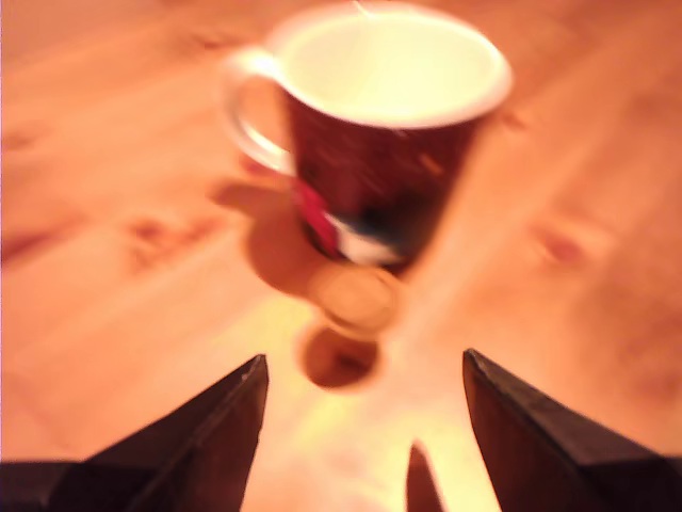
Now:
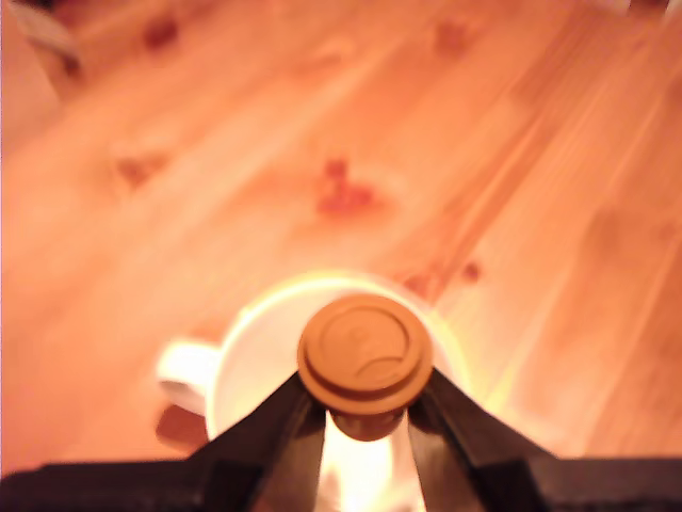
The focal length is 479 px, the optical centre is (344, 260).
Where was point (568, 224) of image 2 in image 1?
[605, 97]
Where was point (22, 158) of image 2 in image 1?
[114, 32]
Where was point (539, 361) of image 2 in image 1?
[576, 178]
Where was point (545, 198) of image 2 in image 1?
[582, 80]
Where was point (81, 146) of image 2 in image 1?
[164, 29]
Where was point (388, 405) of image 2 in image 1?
moved
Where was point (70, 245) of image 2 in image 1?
[147, 82]
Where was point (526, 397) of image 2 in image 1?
[562, 200]
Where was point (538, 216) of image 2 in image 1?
[575, 90]
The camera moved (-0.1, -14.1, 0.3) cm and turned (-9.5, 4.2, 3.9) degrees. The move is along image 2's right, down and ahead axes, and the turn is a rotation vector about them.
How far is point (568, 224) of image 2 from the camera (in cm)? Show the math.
Same point in image 1: (605, 97)
Lens distortion: small
Without the rotation = (605, 97) rotated by (9.5, -4.2, -3.9) degrees = (564, -7)
Parallax in y = -7 - 224 = -231 px
Pixels from centre = -7 - 260 = -267 px
Depth = (focal length * move down - pixels from centre * move ahead) / parallax = (479 * (-14.1) - (-267) * 0.3) / (-231) = (-6753.9 - (-80.1)) / (-231) = -6673.8 / (-231) = 28.9 cm
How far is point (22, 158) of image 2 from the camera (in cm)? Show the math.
Same point in image 1: (114, 32)
Lens distortion: small
Without the rotation = (114, 32) rotated by (9.5, -4.2, -3.9) degrees = (22, -67)
Parallax in y = -67 - 158 = -225 px
Pixels from centre = -67 - 260 = -327 px
Depth = (focal length * move down - pixels from centre * move ahead) / parallax = (479 * (-14.1) - (-327) * 0.3) / (-225) = (-6753.9 - (-98.1)) / (-225) = -6655.8 / (-225) = 29.6 cm
